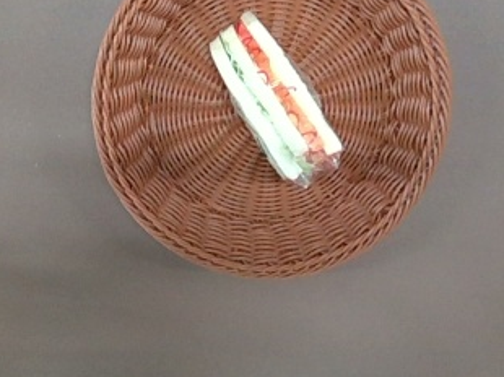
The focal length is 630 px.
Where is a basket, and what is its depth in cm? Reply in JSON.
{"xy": [169, 192], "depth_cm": 57.1}
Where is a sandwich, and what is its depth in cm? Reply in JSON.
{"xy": [275, 101], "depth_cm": 47.0}
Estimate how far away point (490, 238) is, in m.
0.603
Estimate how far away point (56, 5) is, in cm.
54.6
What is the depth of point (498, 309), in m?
0.624
